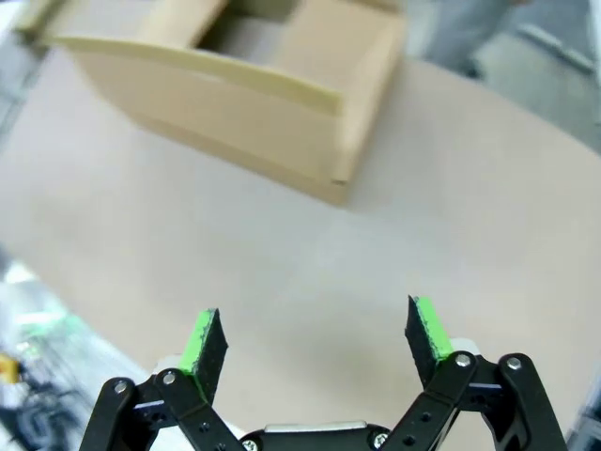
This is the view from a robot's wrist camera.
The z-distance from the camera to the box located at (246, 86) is 251 mm.
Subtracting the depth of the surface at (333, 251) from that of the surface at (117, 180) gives 64 mm.
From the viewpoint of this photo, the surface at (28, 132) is 547 mm away.
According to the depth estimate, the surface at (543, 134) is 404 mm from the camera.
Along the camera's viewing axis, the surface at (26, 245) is 510 mm out.
